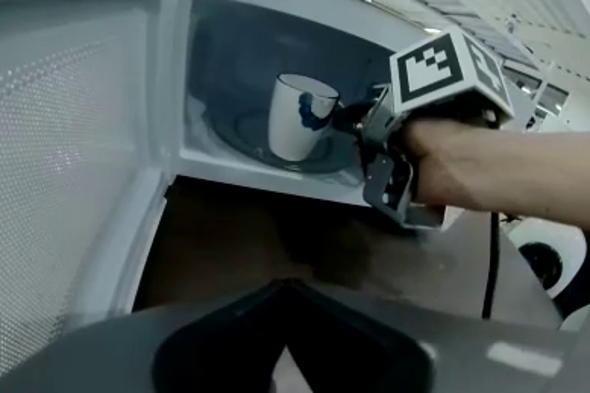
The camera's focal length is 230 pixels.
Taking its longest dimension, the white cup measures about 4.3 in.
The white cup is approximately 2.8 in in width.
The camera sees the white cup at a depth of 9.8 in.
